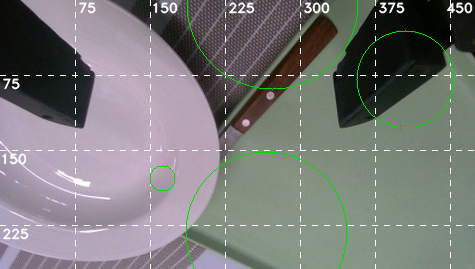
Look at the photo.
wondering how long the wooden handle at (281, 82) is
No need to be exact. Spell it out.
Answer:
Ten centimetres
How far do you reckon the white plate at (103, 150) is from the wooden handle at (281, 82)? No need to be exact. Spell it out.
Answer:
Fifteen centimetres
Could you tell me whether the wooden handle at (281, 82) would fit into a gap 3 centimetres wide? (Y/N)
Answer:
Y
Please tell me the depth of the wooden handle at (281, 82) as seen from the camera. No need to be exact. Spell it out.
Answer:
Seventeen centimetres
